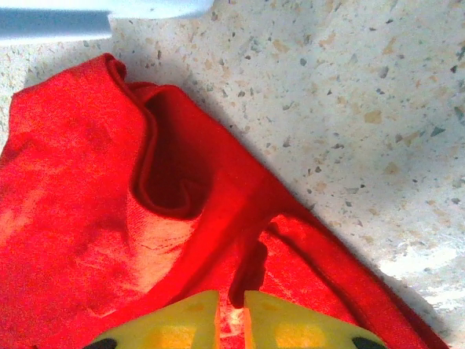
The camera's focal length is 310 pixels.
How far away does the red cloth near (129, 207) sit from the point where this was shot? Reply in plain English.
The red cloth near (129, 207) is at a depth of 0.108 m.

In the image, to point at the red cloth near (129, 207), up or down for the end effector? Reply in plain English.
In the camera picture, the vertical way to aim at the red cloth near (129, 207) is up.

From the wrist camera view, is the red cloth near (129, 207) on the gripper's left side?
Yes

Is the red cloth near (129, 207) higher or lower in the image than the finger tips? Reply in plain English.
In the image, the red cloth near (129, 207) appears higher than the finger tips.

